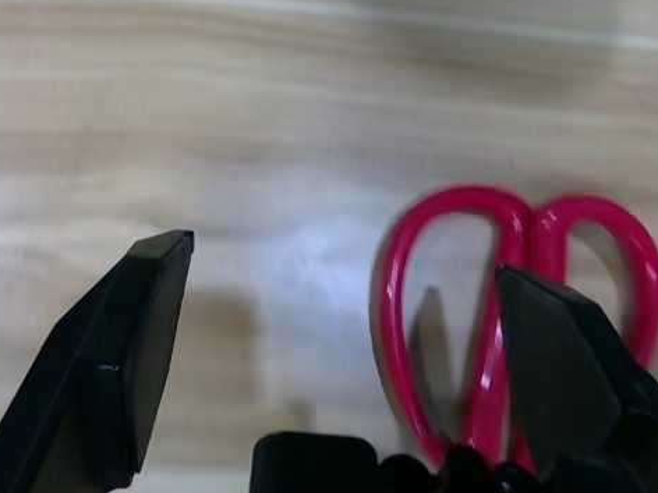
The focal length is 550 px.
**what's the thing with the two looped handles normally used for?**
It's normally used for cutting things like paper or tape.

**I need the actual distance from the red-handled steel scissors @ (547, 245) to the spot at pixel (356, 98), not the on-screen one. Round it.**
About 0.07 m

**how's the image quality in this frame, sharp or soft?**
It's a bit soft and blurry, with a glare patch on the wood-grain surface.

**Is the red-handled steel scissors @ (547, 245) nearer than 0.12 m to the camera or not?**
Nope

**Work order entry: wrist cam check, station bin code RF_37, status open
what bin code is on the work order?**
RF_37

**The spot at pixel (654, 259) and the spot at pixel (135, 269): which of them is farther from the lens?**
The spot at pixel (654, 259)

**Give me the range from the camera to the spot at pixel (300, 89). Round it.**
About 0.16 m

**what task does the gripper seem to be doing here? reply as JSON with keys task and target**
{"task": "positioning to grasp", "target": "scissors"}

